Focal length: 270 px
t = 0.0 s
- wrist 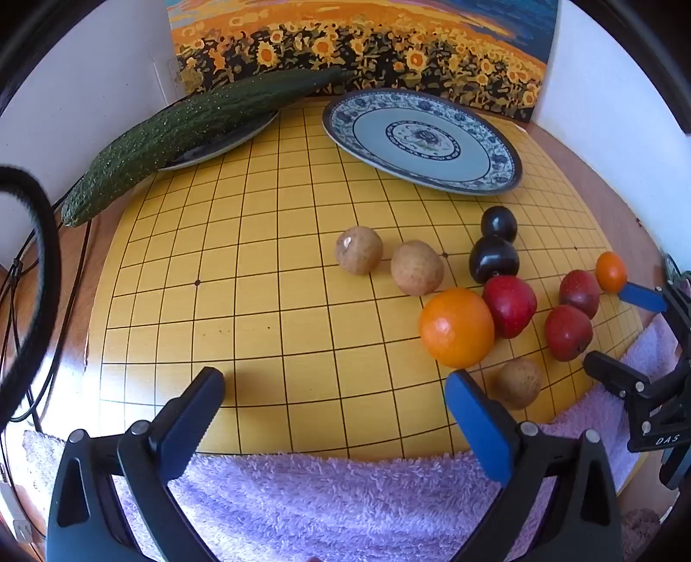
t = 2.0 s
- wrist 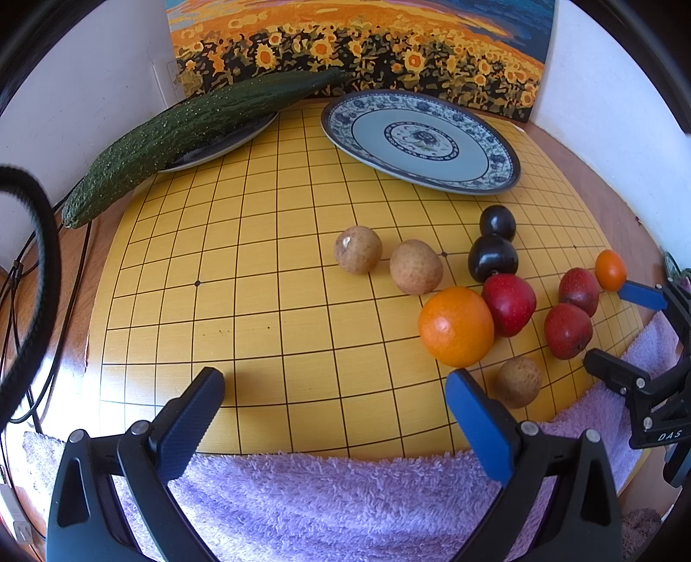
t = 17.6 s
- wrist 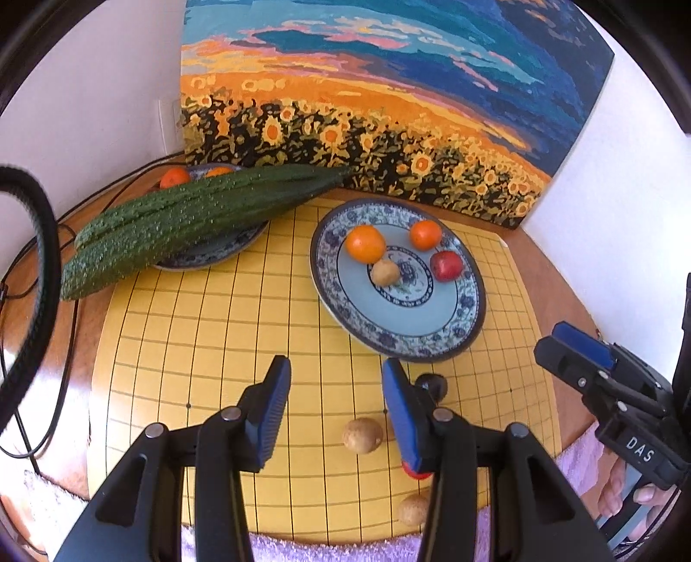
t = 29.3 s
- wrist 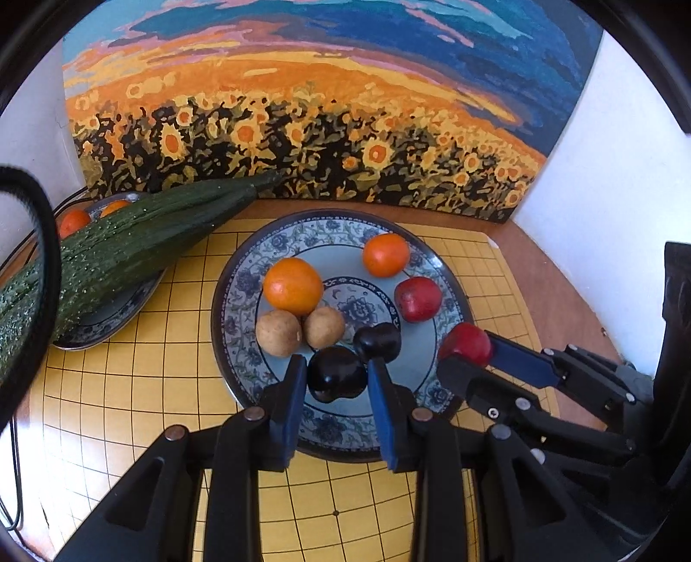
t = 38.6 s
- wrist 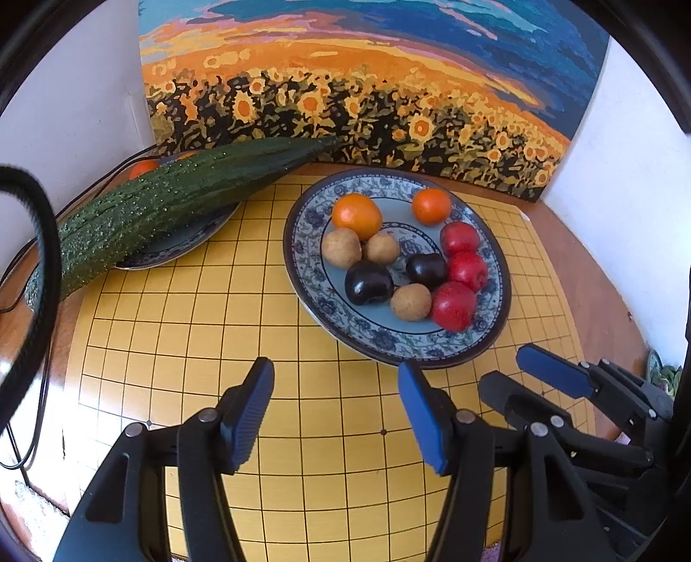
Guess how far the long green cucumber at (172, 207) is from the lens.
~0.141 m
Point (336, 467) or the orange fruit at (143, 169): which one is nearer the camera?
point (336, 467)
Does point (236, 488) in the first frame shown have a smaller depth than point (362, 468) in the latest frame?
yes
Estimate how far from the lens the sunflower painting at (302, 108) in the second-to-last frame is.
~0.161 m
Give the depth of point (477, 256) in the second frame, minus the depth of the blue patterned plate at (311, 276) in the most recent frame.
-0.045 m
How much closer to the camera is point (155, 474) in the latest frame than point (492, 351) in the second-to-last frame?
0.078 m
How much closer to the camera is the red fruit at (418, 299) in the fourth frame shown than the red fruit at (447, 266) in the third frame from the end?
0.066 m
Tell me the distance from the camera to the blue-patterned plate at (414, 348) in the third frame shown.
~0.199 m
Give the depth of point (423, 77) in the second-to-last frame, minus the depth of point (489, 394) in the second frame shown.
0.037 m
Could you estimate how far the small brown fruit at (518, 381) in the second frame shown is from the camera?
~0.091 m
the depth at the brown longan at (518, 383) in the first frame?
~0.091 m
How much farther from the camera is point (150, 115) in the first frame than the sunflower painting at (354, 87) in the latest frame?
0.043 m
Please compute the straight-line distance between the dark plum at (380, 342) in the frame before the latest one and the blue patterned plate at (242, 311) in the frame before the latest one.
~0.084 m
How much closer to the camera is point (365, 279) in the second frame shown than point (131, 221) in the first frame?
0.023 m
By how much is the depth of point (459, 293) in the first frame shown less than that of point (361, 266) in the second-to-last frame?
0.094 m
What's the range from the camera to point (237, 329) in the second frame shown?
~0.124 m
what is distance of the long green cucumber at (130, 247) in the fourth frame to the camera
~0.117 m
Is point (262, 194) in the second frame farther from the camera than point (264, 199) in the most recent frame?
no
